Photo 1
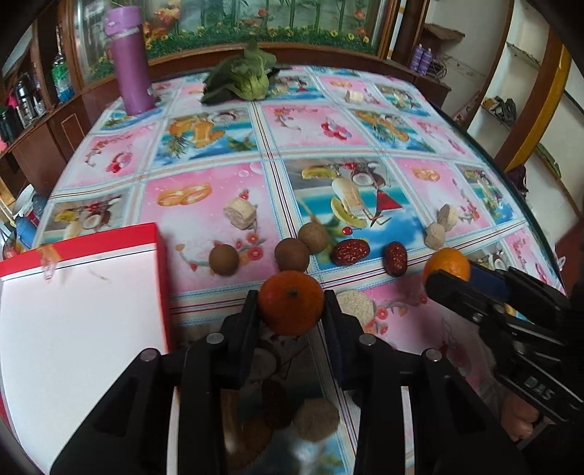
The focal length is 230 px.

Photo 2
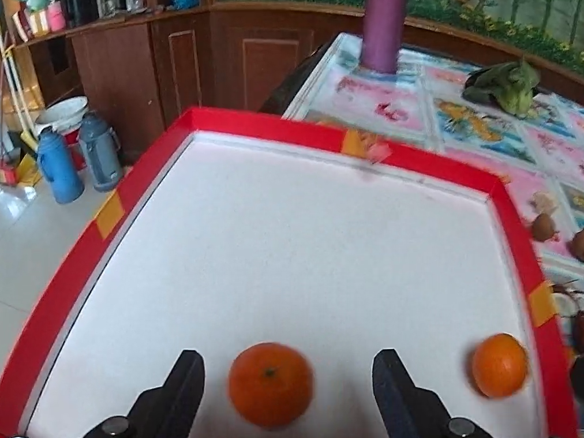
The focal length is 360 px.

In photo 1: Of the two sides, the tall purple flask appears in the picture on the left.
